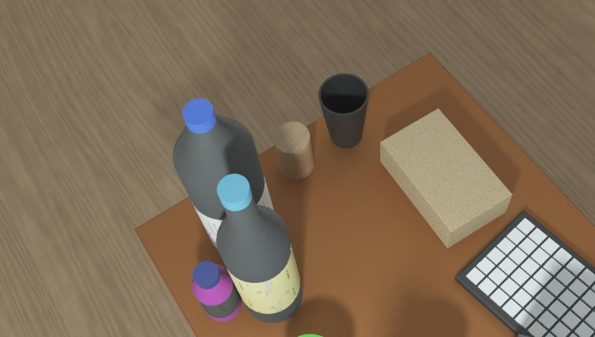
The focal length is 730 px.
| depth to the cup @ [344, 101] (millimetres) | 1001 |
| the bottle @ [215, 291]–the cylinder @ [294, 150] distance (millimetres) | 213 |
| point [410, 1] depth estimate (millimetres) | 1989 |
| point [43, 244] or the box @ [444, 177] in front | box @ [444, 177] |
